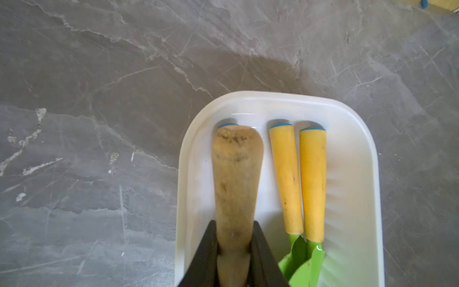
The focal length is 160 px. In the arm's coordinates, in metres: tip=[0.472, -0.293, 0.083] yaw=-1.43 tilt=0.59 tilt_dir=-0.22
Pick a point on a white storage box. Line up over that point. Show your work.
White storage box: at (352, 266)
Where the gripper would land: (230, 229)
Offset right in the image ≈ 0.125 m
Offset up in the image ≈ -0.058 m
Image right, in the arm's axes = (cos(yaw), sin(yaw)) = (cos(-1.43), sin(-1.43)) = (0.140, -0.990)
Image up, in the arm's axes = (-sin(yaw), cos(yaw)) = (0.990, 0.140)
Move = offset right × image right + offset up × image up = 0.125 × (0.140, -0.990) + (-0.058) × (0.990, 0.140) = (-0.040, -0.132) m
New position = tip + move = (0.472, -0.293) + (-0.040, -0.132) = (0.432, -0.425) m
Length of the move = √((-0.040)² + (-0.132)²) = 0.138 m
Lined up before the move (within 0.02 m)? 0.138 ≥ 0.02, so no
